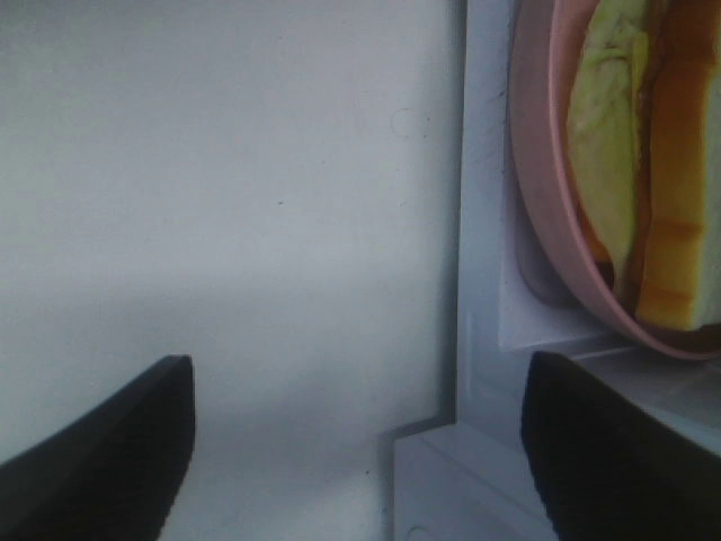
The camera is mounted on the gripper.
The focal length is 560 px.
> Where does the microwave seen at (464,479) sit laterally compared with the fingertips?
right: 40 millimetres
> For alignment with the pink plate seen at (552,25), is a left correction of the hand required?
no
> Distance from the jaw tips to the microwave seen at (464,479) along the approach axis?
65 millimetres
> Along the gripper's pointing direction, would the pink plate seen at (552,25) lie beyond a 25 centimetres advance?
no
